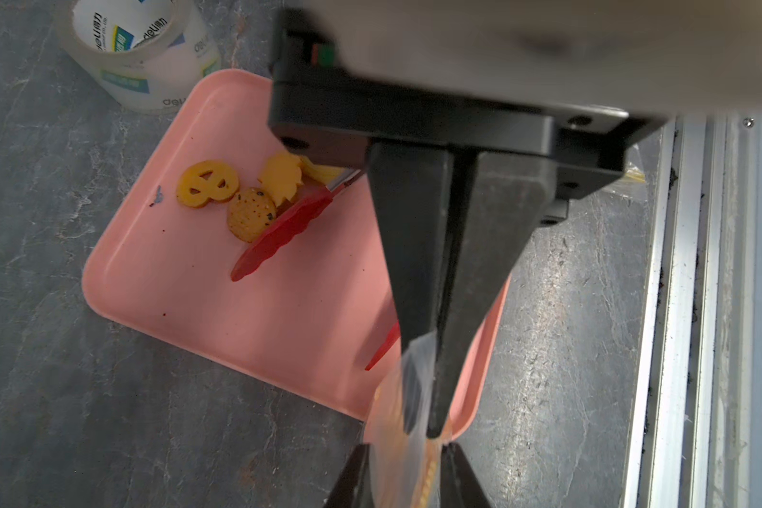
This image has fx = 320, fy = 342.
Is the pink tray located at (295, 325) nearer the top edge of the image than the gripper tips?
Yes.
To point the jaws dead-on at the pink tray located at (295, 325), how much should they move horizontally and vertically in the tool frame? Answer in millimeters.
Move 84 mm left and 52 mm down.
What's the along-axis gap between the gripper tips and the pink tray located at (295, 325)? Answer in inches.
Approx. 5.6 in.
